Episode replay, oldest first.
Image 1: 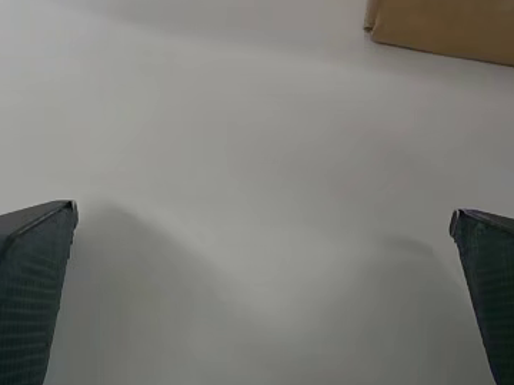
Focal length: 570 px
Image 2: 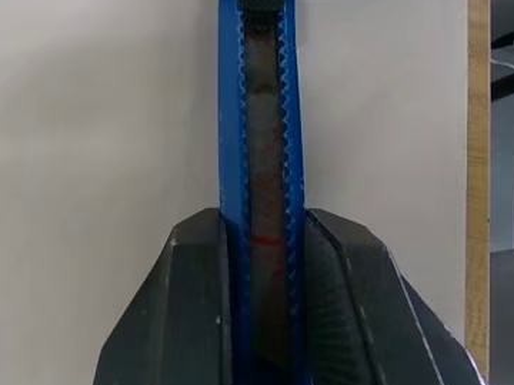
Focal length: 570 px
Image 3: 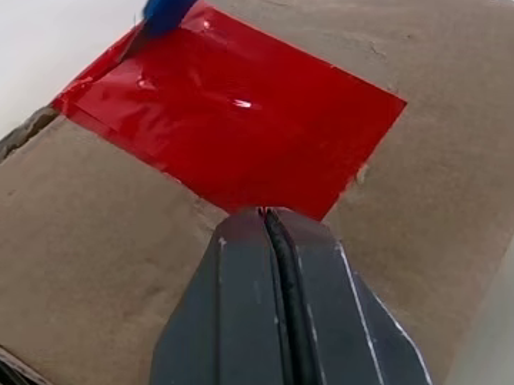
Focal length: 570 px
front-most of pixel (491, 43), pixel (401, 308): Pixel (401, 308).
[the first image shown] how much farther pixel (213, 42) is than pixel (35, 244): 5.5 cm.
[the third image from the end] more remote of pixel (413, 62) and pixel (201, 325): Pixel (413, 62).
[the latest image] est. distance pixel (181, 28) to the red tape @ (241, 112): 3.0 cm.
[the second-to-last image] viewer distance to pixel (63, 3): 11.2 cm.
